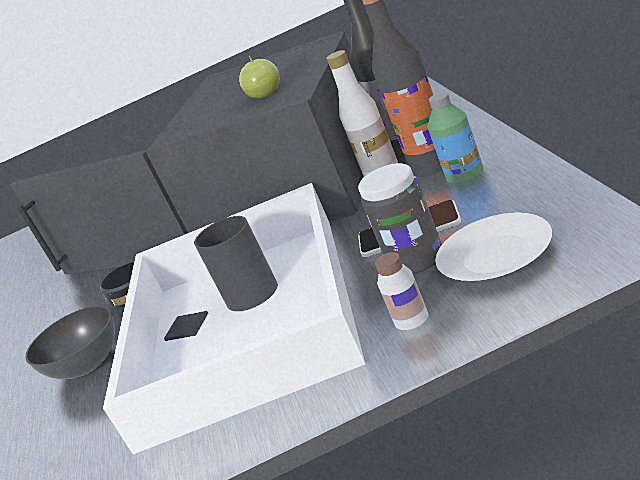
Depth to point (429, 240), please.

Around 1.12 metres.

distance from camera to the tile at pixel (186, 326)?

Depth: 1.24 metres.

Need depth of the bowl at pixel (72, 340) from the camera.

Roughly 1.31 metres.

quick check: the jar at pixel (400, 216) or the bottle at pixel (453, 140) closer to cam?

The jar is closest.

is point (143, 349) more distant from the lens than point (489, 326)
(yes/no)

yes

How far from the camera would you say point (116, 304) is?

Its depth is about 1.40 metres.

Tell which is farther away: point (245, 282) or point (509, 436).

I think point (509, 436).

